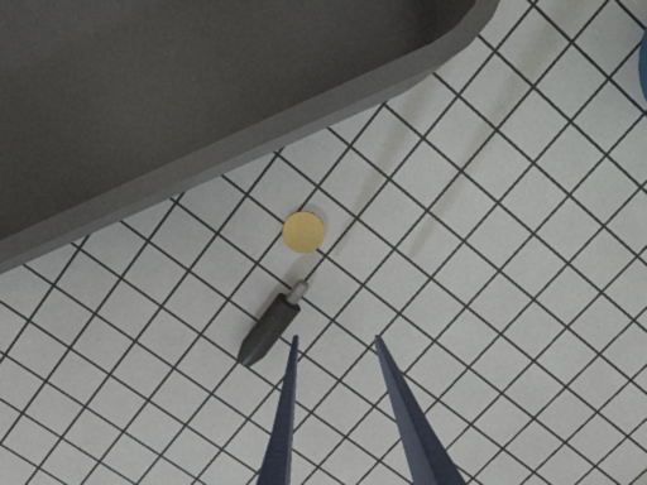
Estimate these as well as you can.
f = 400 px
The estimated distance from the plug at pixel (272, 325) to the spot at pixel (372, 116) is 94 mm.
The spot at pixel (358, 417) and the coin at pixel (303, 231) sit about 93 mm from each other.
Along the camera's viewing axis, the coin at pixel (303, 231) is 169 mm out.
